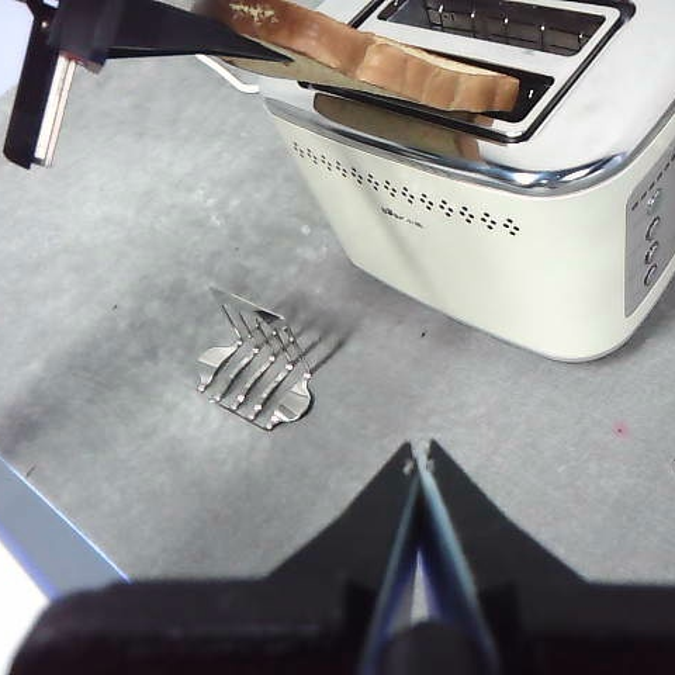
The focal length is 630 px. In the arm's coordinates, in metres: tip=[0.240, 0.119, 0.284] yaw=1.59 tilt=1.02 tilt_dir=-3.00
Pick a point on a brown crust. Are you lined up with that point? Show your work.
Brown crust: at (332, 52)
Where the gripper would land, going straight down: below the image
Gap right in the image ≈ -0.045 m
Gap up in the image ≈ 0.212 m
Image right, in the arm's axes = (cos(yaw), sin(yaw)) = (cos(1.59), sin(1.59)) = (-0.019, 1.000)
Image up, in the arm's axes = (-sin(yaw), cos(yaw)) = (-1.000, -0.019)
Move = gap right * image right + gap up * image up = -0.045 * (-0.019, 1.000) + 0.212 * (-1.000, -0.019) = (-0.211, -0.049) m
Goal = tip + move = (0.240, 0.119) + (-0.211, -0.049) = (0.029, 0.070) m
Length of the move = sqrt((-0.211)^2 + (-0.049)^2) = 0.217 m
Lined up (within 0.02 m)? 0.217 >= 0.02, so no
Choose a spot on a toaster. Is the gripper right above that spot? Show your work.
Toaster: at (529, 221)
Where the gripper would land, going straight down: below the image
Gap right in the image ≈ 0.033 m
Gap up in the image ≈ 0.183 m
Image right, in the arm's axes = (cos(yaw), sin(yaw)) = (cos(1.59), sin(1.59)) = (-0.019, 1.000)
Image up, in the arm's axes = (-sin(yaw), cos(yaw)) = (-1.000, -0.019)
Move = gap right * image right + gap up * image up = 0.033 * (-0.019, 1.000) + 0.183 * (-1.000, -0.019) = (-0.184, 0.030) m
Goal = tip + move = (0.240, 0.119) + (-0.184, 0.030) = (0.056, 0.149) m
Length of the move = sqrt((-0.184)^2 + 0.030^2) = 0.186 m
Lined up (within 0.02 m)? 0.186 >= 0.02, so no
